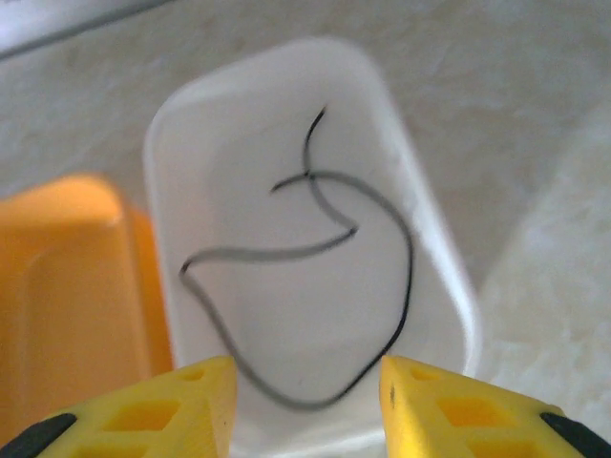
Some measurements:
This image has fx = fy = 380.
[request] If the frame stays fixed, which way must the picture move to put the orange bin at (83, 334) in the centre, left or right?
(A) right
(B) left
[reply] A
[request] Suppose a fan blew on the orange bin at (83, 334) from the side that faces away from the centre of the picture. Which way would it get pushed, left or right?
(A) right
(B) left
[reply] A
